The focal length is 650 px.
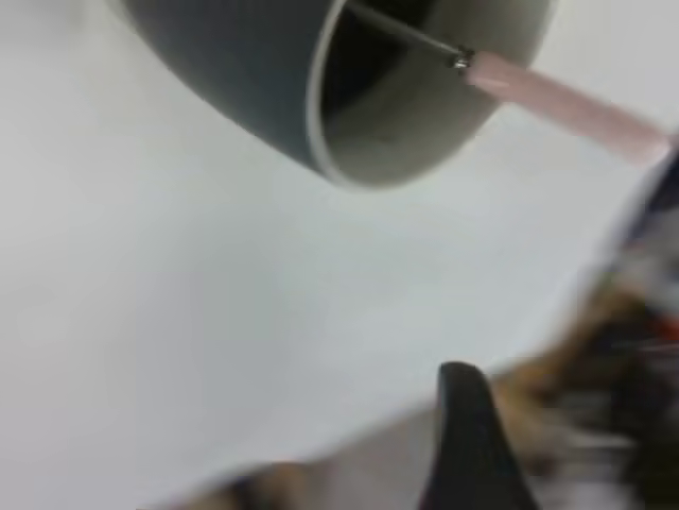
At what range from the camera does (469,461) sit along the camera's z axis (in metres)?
0.088

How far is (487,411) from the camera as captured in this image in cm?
10.3

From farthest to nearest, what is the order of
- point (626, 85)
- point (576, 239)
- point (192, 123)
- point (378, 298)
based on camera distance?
point (576, 239) > point (626, 85) > point (378, 298) > point (192, 123)

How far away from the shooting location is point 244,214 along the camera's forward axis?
317 millimetres

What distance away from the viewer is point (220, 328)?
0.365 meters

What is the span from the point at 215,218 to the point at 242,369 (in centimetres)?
13.7

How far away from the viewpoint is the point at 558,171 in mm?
558

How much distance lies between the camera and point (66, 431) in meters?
0.332

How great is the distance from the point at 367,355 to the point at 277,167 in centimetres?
25.8

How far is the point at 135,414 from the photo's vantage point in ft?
1.192

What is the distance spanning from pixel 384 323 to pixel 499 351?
1.089 ft

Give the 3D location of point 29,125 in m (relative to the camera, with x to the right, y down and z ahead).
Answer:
(-0.105, -0.045, 0.216)

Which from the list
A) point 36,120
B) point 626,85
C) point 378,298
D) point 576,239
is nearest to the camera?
point 36,120

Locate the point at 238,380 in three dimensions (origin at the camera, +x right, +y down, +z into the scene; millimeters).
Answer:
(-69, 76, 417)

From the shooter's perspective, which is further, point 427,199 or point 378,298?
point 378,298

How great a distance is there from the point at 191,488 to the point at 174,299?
205 mm

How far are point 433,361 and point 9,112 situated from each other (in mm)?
508

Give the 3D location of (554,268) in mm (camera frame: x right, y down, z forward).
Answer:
(234, 6, 735)

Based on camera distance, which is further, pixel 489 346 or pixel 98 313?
pixel 489 346

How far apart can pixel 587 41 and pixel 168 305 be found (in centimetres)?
32.5

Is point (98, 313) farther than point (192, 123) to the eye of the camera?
Yes

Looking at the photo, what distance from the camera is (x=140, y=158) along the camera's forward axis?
0.836 feet

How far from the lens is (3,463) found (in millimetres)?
315
